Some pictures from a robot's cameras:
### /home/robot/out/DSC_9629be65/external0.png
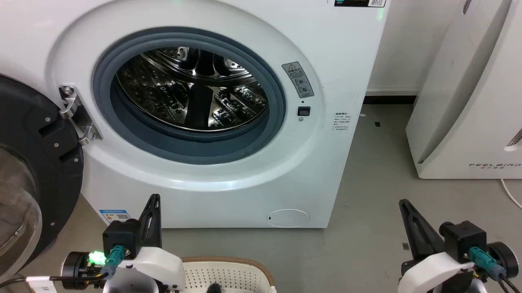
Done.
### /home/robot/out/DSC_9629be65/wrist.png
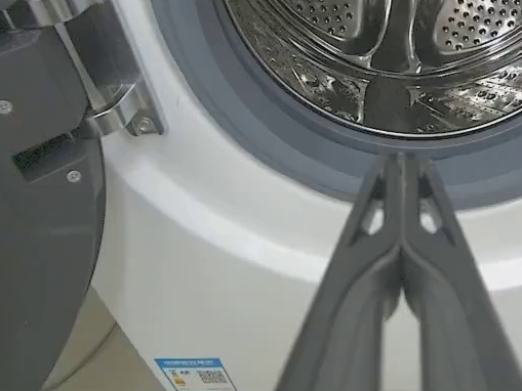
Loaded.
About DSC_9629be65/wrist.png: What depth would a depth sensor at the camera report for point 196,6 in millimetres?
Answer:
about 322 mm
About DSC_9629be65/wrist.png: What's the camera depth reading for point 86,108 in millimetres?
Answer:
about 350 mm
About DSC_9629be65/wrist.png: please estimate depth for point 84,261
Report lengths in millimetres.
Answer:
about 380 mm
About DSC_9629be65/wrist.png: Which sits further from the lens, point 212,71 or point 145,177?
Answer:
point 145,177
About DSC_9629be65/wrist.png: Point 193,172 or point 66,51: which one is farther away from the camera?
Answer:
point 193,172
